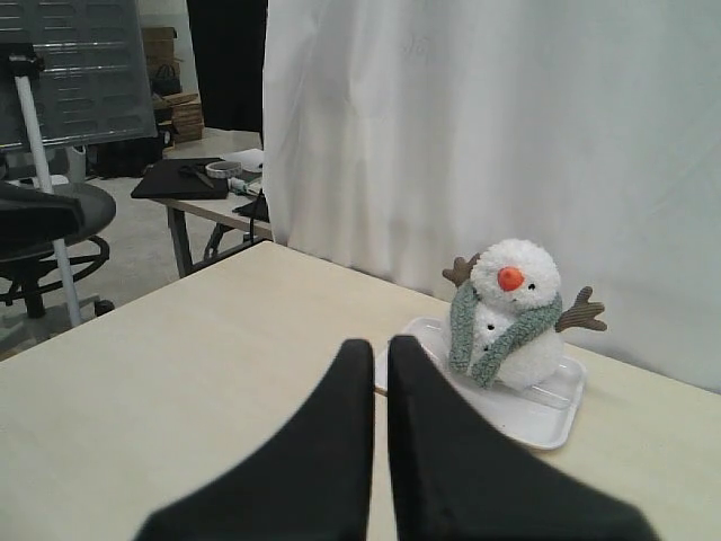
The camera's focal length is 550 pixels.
The Euclidean distance from the snowman located at <526, 351> to the surface at <108, 300> measures 187.4 cm.
The distance of the surface at <382, 517> from the surface at <695, 200> is about 53.3 cm.
By my estimate, the surface at <18, 29> is 91.1 cm from the camera.
By my estimate, the surface at <454, 28> is 79.8 cm from the camera.
Of the snowman located at <526, 351> and the surface at <332, 425>, the more remote from the camera is the snowman located at <526, 351>.
From the lens, the surface at <127, 53> is about 99.7 cm away.
In the real scene, the surface at <127, 53> and the surface at <332, 425> are separated by 107.0 cm, point to point.
Out of the surface at <695, 200> and the surface at <382, 517>, closest to the camera is the surface at <382, 517>.
